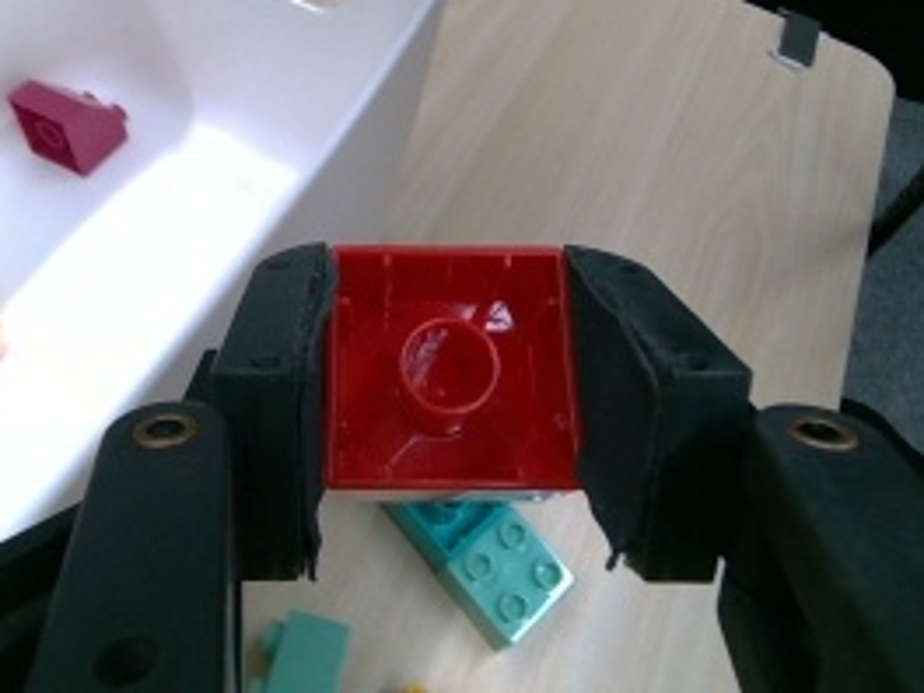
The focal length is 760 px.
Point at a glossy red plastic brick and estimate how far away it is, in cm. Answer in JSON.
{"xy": [481, 299], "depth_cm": 9.4}
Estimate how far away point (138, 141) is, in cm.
34.2
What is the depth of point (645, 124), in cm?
40.0
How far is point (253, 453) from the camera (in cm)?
6.8
